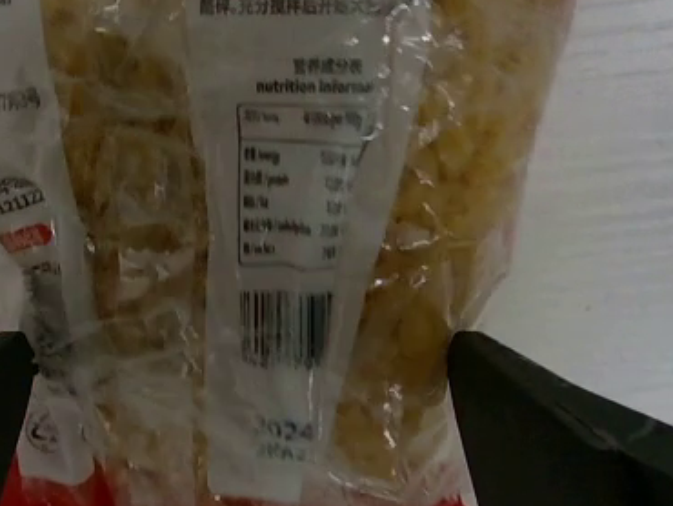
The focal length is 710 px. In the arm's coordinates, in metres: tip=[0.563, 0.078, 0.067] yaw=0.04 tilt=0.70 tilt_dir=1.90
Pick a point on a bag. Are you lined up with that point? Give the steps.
Bag: pixel (222, 70)
Spot straight below the gripper: (249, 347)
Offset right in the image ≈ 0.005 m, ignoring height (the point only appears left of the landing spot because of the viewpoint)
Offset up in the image ≈ 0.055 m
Image right, in the arm's axes = (cos(yaw), sin(yaw)) = (cos(0.04), sin(0.04)) = (0.999, 0.040)
Image up, in the arm's axes = (-sin(yaw), cos(yaw)) = (-0.040, 0.999)
Move = offset right * image right + offset up * image up = 0.005 * (0.999, 0.040) + 0.055 * (-0.040, 0.999) = (0.003, 0.055) m
Goal = tip + move = (0.563, 0.078) + (0.003, 0.055) = (0.566, 0.133) m
Distance to move = sqrt(0.003^2 + 0.055^2) = 0.055 m
Lined up (within 0.02 m)? 0.055 >= 0.02, so no
